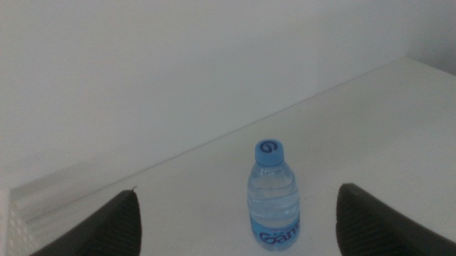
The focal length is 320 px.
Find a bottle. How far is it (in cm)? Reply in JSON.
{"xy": [274, 198], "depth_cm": 36.1}
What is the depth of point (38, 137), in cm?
46.7
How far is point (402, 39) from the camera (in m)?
0.73
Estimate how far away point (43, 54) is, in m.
0.41
